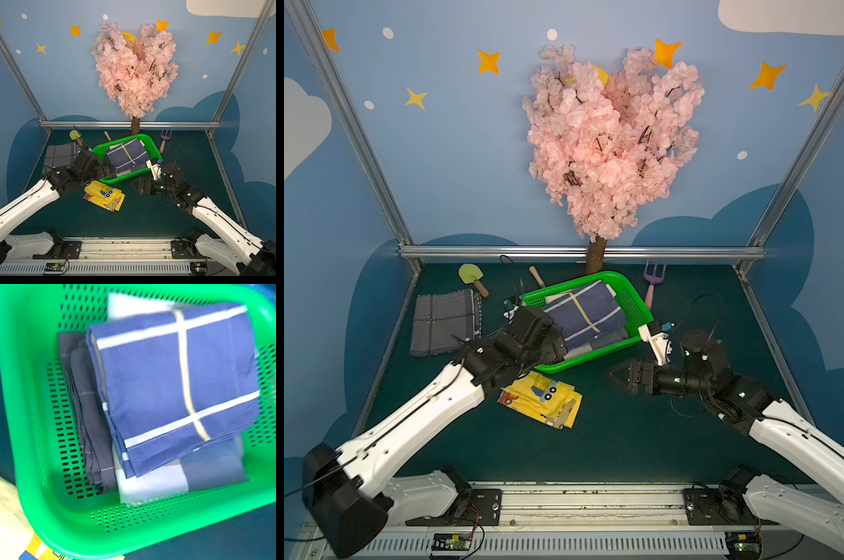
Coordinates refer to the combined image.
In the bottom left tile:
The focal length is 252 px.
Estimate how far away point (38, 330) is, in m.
0.265
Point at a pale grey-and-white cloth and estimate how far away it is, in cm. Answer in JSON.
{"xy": [167, 480], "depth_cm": 28.2}
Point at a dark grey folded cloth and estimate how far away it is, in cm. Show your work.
Pixel: (85, 416)
Opposite edges: (71, 332), (106, 492)
Span in pixels = sqrt((106 - 71)^2 + (492 - 332)^2) = 164 px
Actual span: about 17.3 cm
Distance from the camera = focal length * actual span / span in pixels = 252 * 17.3 / 164 = 26.6 cm
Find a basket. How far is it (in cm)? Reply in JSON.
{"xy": [16, 393], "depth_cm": 19.1}
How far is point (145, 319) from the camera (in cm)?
25.7
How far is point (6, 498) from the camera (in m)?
0.251
